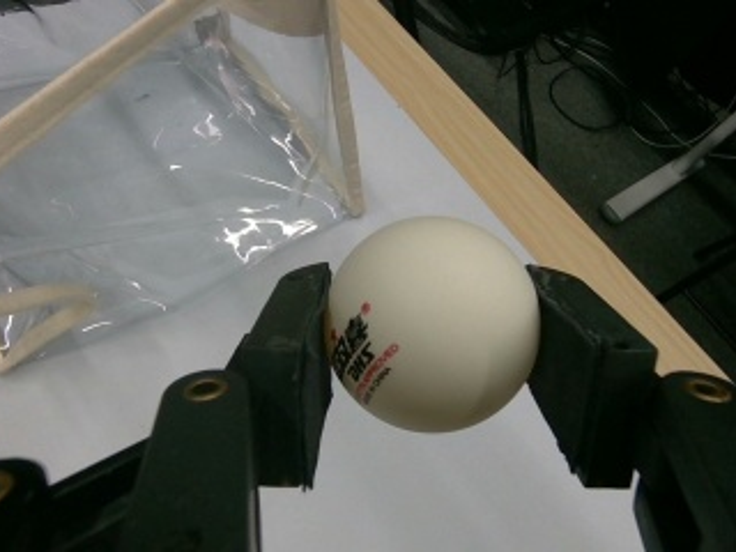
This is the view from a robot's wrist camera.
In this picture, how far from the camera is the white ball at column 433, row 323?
The camera is 80 mm from the white ball at column 433, row 323.

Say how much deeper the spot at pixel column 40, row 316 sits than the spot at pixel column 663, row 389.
Looks like 227 mm.

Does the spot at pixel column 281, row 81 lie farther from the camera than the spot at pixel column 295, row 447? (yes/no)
yes

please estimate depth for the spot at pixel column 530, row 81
Around 1539 mm.

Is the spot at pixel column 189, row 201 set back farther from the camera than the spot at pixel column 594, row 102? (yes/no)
no

